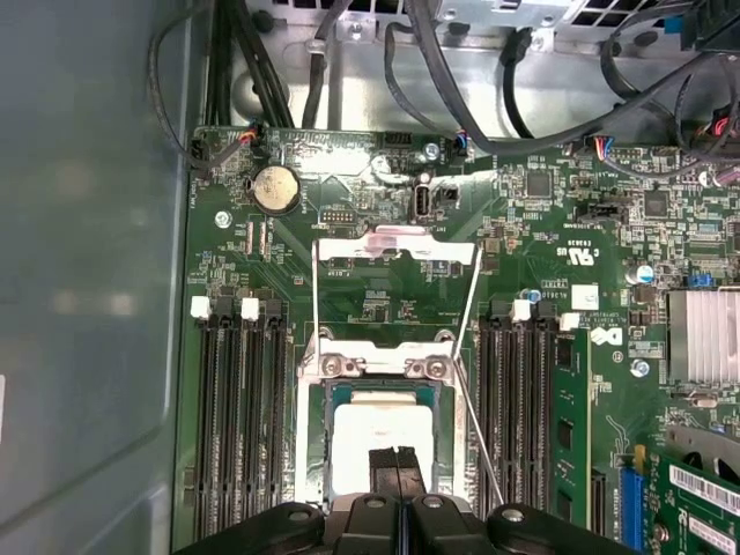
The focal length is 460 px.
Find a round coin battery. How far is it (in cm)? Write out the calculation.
Location: (275, 187)
Opposite edges: (250, 190), (300, 190)
Span in pixels = 300 − 250 = 50 px
Physical span ≈ 2.2 cm
Distance from the camera = focal length × physical span / span in pixels = 460 × 2.2 / 50 = 20.2 cm
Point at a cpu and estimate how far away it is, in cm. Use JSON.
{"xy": [382, 414], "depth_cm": 19.8}
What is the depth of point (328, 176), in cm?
21.2
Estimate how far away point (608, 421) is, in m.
0.211
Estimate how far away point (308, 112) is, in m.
0.226
